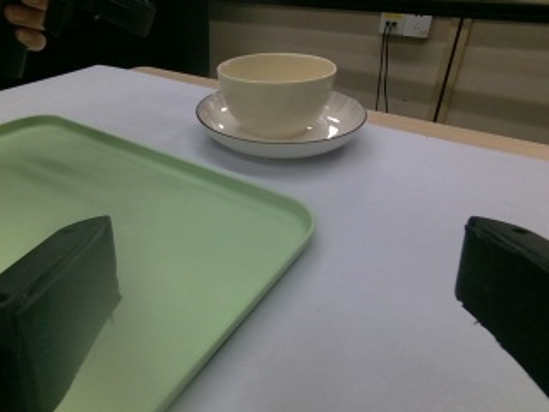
Where in the image can you see the light green tray? If something is missing from the image, reply not visible.

(60, 213)

Where in the image do you see the cream bowl, and how far from the camera (in cm)? If something is missing from the image, reply not visible.

(277, 91), 33.8 centimeters

